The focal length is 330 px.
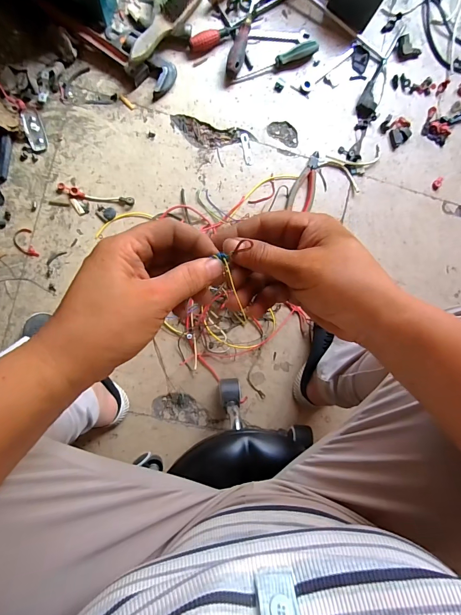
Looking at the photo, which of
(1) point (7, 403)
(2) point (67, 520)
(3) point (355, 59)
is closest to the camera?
(1) point (7, 403)

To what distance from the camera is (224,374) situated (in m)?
0.674

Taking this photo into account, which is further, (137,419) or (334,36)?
(334,36)

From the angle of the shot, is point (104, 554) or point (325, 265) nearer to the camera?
point (325, 265)

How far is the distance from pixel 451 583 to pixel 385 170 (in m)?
0.745

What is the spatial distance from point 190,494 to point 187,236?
0.305 meters

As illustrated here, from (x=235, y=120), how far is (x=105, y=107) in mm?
261

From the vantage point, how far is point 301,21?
71.2 cm

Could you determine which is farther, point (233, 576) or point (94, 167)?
point (94, 167)

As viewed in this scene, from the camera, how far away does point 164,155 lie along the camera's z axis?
0.668 m

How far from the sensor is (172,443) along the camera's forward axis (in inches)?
26.00

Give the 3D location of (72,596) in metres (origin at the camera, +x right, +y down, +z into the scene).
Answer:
(-0.127, 0.231, 0.265)

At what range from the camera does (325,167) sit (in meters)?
0.708

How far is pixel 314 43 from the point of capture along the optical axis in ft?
2.247

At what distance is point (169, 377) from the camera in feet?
2.189

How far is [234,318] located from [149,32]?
1.821ft

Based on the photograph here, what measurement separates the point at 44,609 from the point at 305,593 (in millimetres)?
211

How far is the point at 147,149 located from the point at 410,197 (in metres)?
0.574

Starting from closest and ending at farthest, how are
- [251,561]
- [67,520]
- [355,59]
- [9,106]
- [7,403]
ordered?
[7,403] → [251,561] → [67,520] → [9,106] → [355,59]

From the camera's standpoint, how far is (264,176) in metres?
0.692

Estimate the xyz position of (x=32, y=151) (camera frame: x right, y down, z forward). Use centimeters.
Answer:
(-37.8, -29.7, 63.3)

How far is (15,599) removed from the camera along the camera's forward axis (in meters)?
0.243

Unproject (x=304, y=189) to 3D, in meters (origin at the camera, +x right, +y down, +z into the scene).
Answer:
(0.156, -0.250, 0.699)
